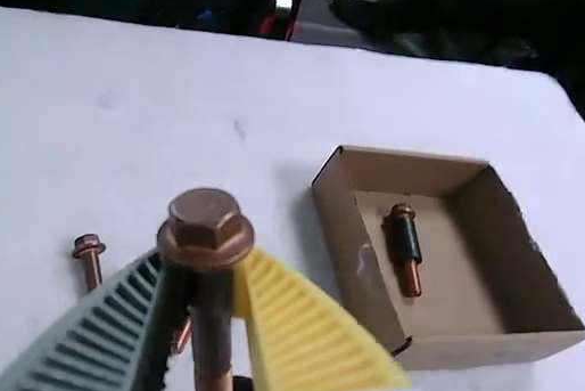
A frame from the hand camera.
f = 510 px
Could you tell me the width of the copper hex-head bolt at [405, 251]? 21 mm
The box at [492, 307] to the copper hex-head bolt at [405, 251], how far? 83 mm
How much does the copper hex-head bolt at [405, 251] measure along its longest side? 70 mm
What depth does the camera see the box at? 393 mm
